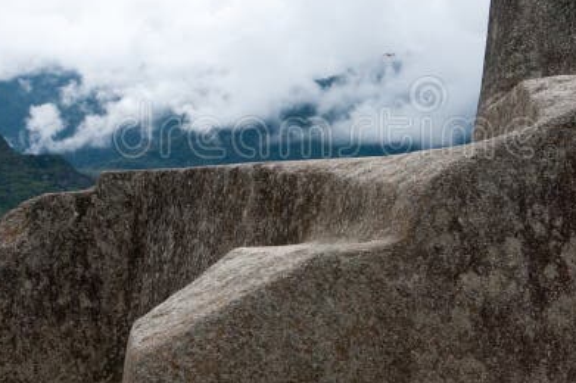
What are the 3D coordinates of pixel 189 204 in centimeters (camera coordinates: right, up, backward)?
(-46, -6, -576)

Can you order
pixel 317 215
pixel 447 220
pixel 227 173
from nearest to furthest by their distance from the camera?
pixel 447 220 → pixel 317 215 → pixel 227 173

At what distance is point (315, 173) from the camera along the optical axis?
4.60 metres

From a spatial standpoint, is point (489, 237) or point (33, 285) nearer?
point (489, 237)

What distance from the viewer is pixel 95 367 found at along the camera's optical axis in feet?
19.5

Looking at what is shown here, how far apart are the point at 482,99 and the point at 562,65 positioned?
458 mm

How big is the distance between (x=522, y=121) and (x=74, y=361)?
8.92 feet

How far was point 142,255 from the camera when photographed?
237 inches

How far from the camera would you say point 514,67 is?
5.75 m

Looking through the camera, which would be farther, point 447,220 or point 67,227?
point 67,227

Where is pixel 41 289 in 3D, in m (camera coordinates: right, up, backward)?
(-1.18, -0.47, -5.90)

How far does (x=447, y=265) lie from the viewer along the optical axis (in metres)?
3.71

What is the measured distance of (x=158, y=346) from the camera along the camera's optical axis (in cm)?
353

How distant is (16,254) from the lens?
5.89 meters

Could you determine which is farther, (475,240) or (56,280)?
(56,280)

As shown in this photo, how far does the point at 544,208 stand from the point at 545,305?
1.00 ft

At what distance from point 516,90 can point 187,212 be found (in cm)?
189

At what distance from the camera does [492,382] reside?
3.71 meters

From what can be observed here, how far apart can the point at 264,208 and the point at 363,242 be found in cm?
121

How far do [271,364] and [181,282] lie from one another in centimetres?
215

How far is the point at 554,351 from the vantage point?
375 centimetres

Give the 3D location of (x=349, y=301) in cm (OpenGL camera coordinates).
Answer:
(18, -33, -363)

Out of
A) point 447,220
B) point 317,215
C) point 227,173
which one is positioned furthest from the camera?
point 227,173
